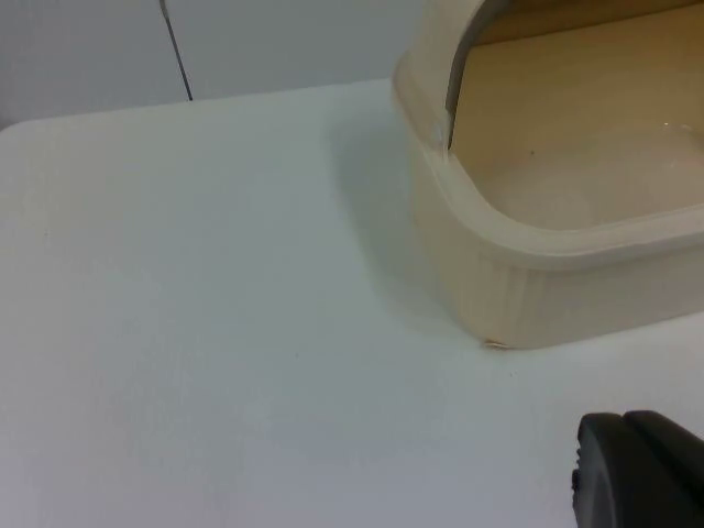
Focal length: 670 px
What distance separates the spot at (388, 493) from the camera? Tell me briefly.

Relative to the camera, the spot at (388, 493) sits at a depth of 17.6 in.

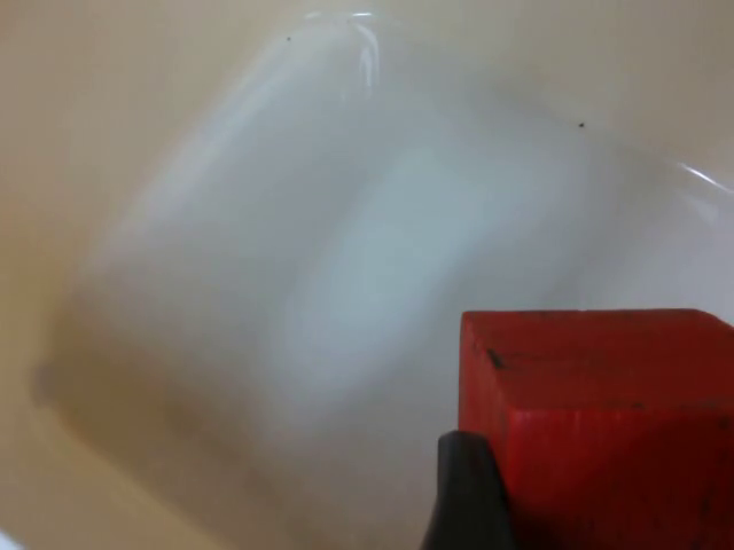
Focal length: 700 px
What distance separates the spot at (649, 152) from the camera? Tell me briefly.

Relative to the camera, the spot at (649, 152) sits at a depth of 10.6 in.

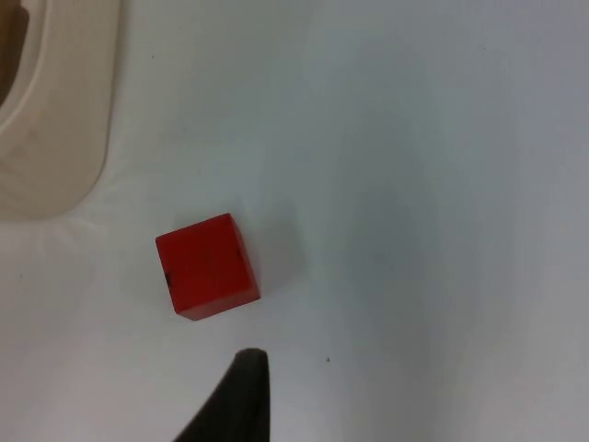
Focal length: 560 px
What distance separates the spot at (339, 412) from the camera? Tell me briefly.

Relative to the camera, the spot at (339, 412) sits at a depth of 14.3 in.

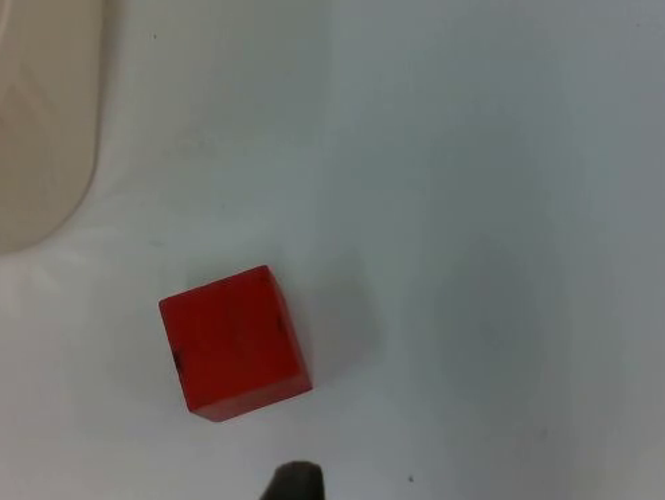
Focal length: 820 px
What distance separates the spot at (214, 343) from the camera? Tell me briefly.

Relative to the camera, the spot at (214, 343) sits at a depth of 13.4 in.

